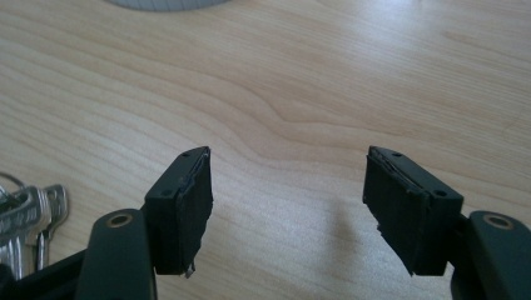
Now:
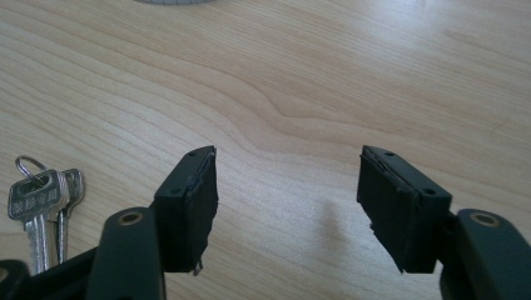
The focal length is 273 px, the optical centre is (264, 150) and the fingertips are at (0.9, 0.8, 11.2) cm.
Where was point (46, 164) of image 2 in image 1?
[25, 181]
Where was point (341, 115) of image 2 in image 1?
[346, 119]
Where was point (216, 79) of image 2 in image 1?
[212, 85]
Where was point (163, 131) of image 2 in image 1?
[156, 141]
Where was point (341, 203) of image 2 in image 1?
[352, 211]
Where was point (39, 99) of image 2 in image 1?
[19, 111]
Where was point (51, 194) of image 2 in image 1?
[30, 213]
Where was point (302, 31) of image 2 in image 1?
[299, 35]
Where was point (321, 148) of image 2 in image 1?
[327, 153]
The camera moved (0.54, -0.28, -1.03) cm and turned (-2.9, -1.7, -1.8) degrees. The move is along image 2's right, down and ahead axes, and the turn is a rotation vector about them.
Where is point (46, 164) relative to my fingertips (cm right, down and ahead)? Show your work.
Same point in image 1: (25, 181)
Lens distortion: small
Corrected for the turn = (25, 181) rotated by (2.9, 1.7, 1.8) degrees = (39, 159)
Parallax in x = 39 - 46 = -7 px, too small to triangulate
Depth by eye ≈ 14.3 cm
Right of the camera ≈ -11.6 cm
Down from the camera ≈ 0.8 cm
From the fingertips = (right, down, depth) - fingertips = (-11.6, 0.8, 14.3) - (0.9, 0.8, 11.2) = (-12.5, 0.0, 3.1) cm
Between the fingers? no
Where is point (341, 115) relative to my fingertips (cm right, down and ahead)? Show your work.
Same point in image 1: (346, 119)
Lens distortion: small
Corrected for the turn = (346, 119) rotated by (2.9, 1.7, 1.8) degrees = (357, 107)
Parallax in x = 357 - 341 = 16 px
Pixels from centre = 357 - 264 = 93 px
Depth = (focal length * move right - pixels from centre * move ahead) / parallax = (273 * 0.54 - 93 * (-1.03)) / 16 = (147.42 - (-95.79)) / 16 = 243.21 / 16 = 15.2 cm
Right of the camera = (x - centre x) * depth / focal length = (341 - 264) * 15.2 / 273 = 4.3 cm
Down from the camera = (y - centre y) * depth / focal length = (115 - 150) * 15.2 / 273 = -1.9 cm
From the fingertips = (right, down, depth) - fingertips = (4.3, -1.9, 15.2) - (0.9, 0.8, 11.2) = (3.4, -2.7, 4.0) cm
Between the fingers? no
